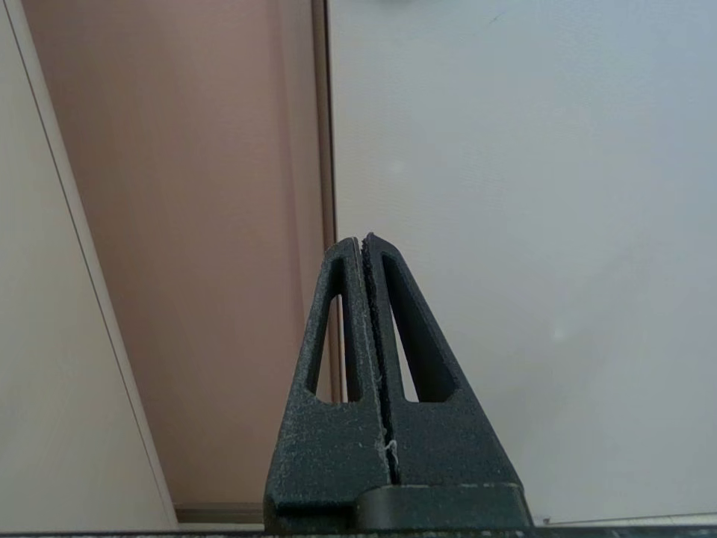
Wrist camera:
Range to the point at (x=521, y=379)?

68.0 centimetres.

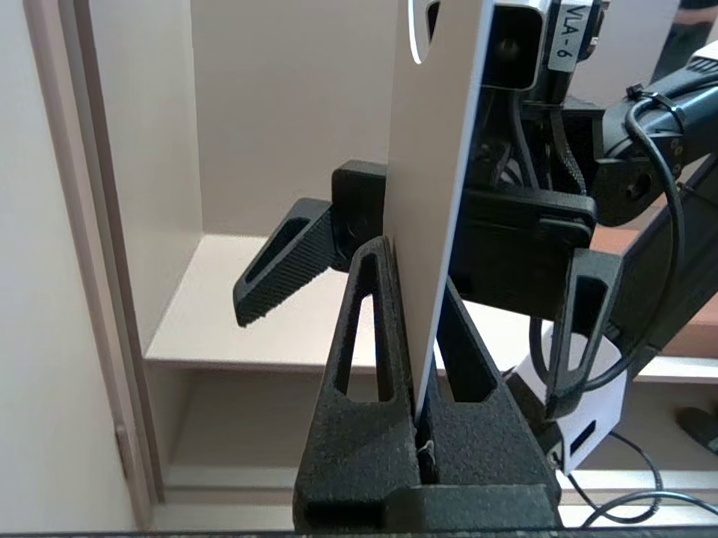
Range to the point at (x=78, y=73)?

51.9 centimetres.

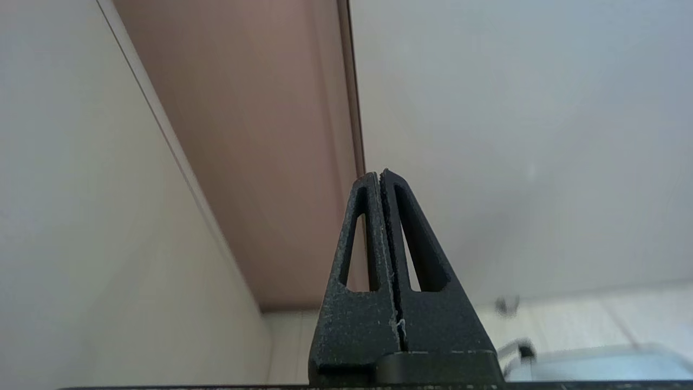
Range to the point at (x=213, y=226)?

63.6 centimetres.

